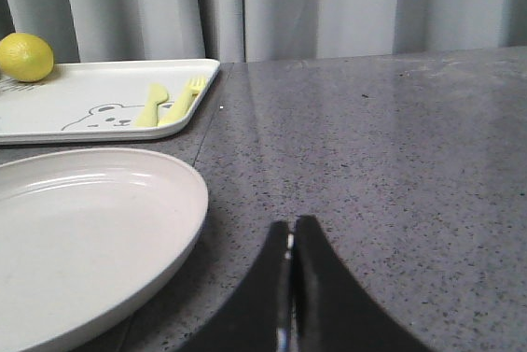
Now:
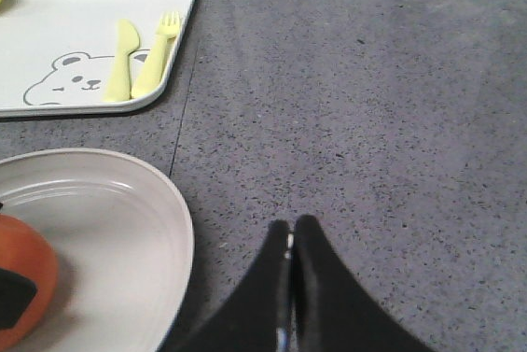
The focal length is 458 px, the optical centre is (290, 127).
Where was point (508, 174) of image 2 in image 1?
[503, 176]
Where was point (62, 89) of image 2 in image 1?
[97, 125]
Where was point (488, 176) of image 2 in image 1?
[483, 177]
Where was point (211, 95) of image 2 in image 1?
[228, 129]
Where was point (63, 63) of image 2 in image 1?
[99, 110]
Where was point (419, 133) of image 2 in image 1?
[418, 151]
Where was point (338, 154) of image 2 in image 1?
[343, 165]
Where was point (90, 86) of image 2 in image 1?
[122, 123]
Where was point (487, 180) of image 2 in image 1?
[483, 180]
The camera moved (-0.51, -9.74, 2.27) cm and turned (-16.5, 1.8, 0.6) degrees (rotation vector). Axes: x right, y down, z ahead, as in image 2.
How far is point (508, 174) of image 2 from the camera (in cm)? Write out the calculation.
Same point in image 1: (503, 176)
Lens distortion: small
Corrected for the turn = (503, 176) rotated by (16.5, -1.8, -0.6) degrees = (488, 41)
Parallax in y = 41 - 174 = -133 px
Pixels from centre = 41 - 127 = -86 px
Depth = (focal length * move down - pixels from centre * move ahead) / parallax = (458 * (-9.74) - (-86) * 2.27) / (-133) = (-4460.92 - (-195.22)) / (-133) = -4265.7 / (-133) = 32.1 cm
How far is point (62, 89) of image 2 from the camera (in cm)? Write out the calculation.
Same point in image 1: (97, 125)
Lens distortion: small
Corrected for the turn = (97, 125) rotated by (16.5, -1.8, -0.6) degrees = (70, -10)
Parallax in y = -10 - 89 = -99 px
Pixels from centre = -10 - 127 = -137 px
Depth = (focal length * move down - pixels from centre * move ahead) / parallax = (458 * (-9.74) - (-137) * 2.27) / (-99) = (-4460.92 - (-310.99)) / (-99) = -4149.93 / (-99) = 41.9 cm
